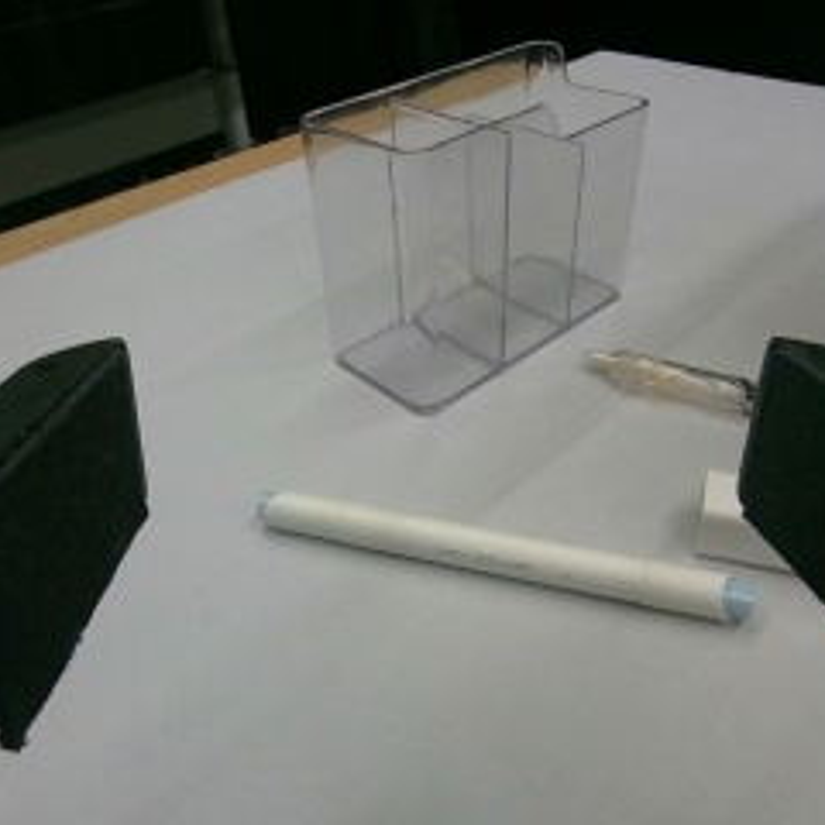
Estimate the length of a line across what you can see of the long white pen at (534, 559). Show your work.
True size ≈ 14.5 cm
Edge pixels: (263, 505), (752, 603)
Size in the image = √((752 − 263)² + (603 − 505)²) = 499 px
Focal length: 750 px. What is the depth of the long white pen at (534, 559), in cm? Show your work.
Depth = focal length × true size / size in the image = 750 × 14.5 / 499 = 21.8 cm
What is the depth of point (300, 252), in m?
0.404
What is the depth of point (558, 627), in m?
0.209
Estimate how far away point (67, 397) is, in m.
0.082
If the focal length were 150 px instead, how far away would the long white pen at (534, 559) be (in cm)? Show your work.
Depth = focal length × true size / size in the image = 150 × 14.5 / 499 = 4.4 cm
